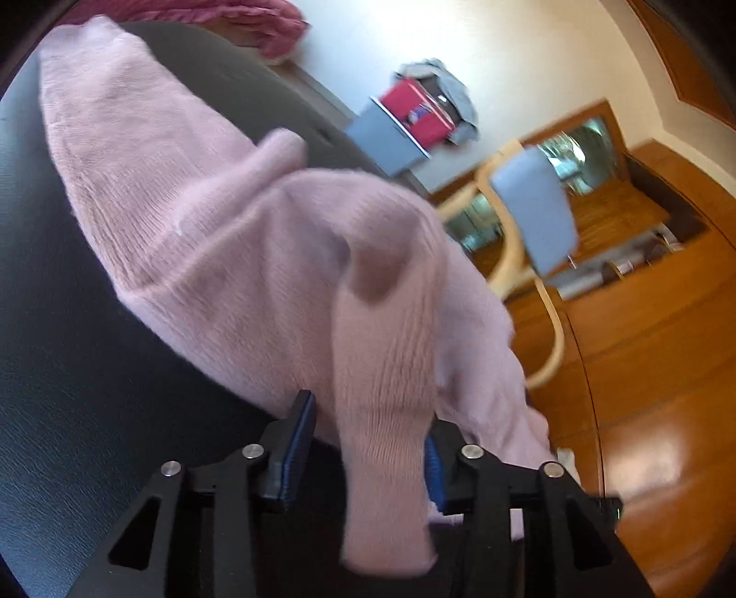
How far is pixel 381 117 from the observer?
1494mm

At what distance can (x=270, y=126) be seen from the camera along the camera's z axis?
214 mm

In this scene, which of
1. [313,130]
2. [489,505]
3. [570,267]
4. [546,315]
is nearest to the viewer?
[489,505]

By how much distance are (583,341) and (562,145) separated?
1895 mm

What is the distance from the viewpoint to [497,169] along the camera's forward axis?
60.7 cm

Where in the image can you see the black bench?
(69, 368)

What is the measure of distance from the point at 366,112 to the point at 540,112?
4.488 ft

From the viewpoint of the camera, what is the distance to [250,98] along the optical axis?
0.210 metres

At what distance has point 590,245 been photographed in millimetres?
1569

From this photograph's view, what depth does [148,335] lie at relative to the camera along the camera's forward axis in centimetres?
9.6

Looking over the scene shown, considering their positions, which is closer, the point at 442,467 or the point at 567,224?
the point at 442,467

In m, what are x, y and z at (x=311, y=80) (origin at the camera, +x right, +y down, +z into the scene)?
(-0.402, -1.831, 1.569)

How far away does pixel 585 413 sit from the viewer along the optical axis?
3.052 ft

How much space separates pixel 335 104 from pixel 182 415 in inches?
93.37

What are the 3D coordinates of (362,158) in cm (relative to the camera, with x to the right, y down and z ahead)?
(-0.2, -20.1, 31.4)

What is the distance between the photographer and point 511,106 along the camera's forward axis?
1466 mm

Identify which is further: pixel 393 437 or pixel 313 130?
pixel 313 130

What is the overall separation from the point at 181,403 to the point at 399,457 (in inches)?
3.55
